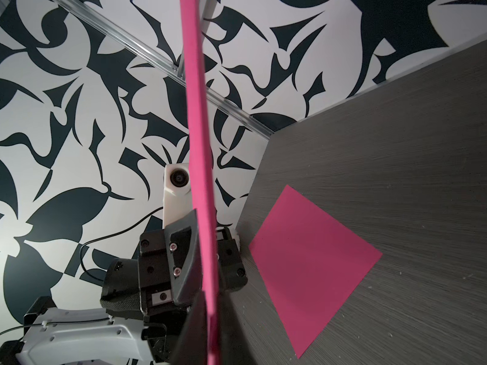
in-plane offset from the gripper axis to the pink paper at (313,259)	0.18 meters to the right, 0.21 meters down
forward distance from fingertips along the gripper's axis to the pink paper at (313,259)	0.23 meters
